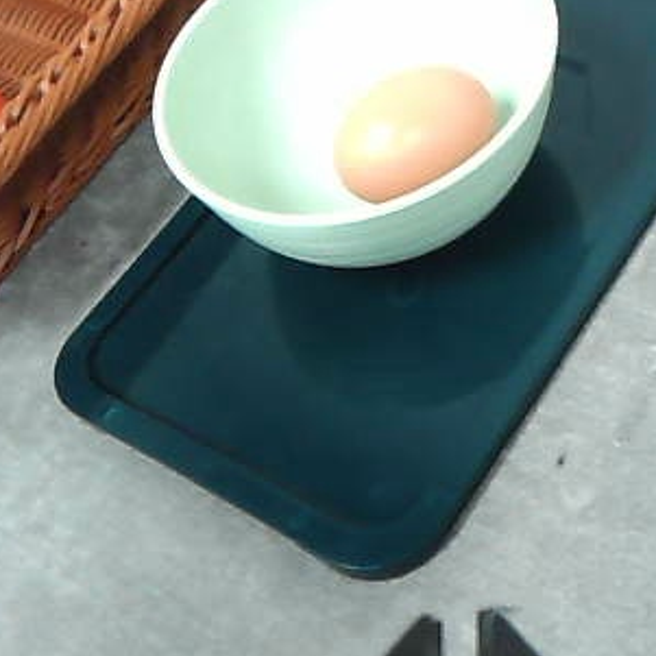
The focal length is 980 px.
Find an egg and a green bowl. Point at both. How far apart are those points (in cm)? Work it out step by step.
Egg: pixel (412, 134), depth ~ 32.0 cm
Green bowl: pixel (266, 88), depth ~ 35.0 cm
Offset in the image plane ~ 5.8 cm
Depth offset = 35.0 - 32.0 = 3.0 cm
Distance = sqrt(offset in the image plane**2 + depth offset**2) = sqrt(5.8**2 + 3.0**2) = 6.5 cm
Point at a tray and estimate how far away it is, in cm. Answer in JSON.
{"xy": [395, 412], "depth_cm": 31.9}
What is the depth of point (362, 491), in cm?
30.7
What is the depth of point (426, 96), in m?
0.324
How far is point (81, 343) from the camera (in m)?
0.355
